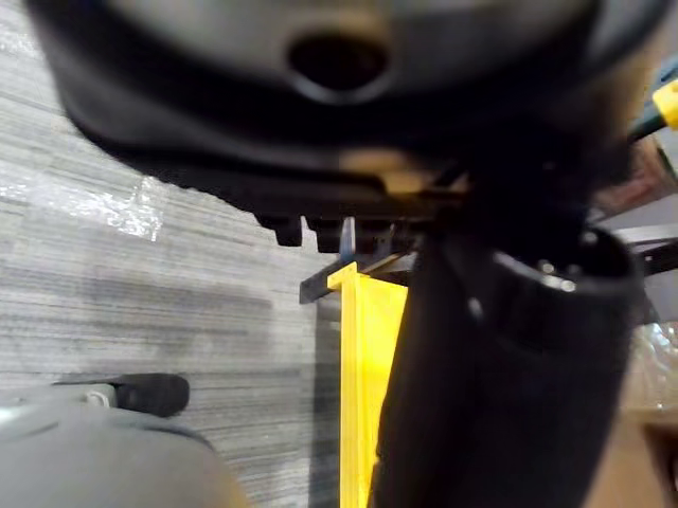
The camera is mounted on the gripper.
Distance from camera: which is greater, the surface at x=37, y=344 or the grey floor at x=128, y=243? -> grey floor at x=128, y=243
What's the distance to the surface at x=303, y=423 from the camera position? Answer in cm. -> 64.5
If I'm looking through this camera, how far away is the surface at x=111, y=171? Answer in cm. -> 58.5
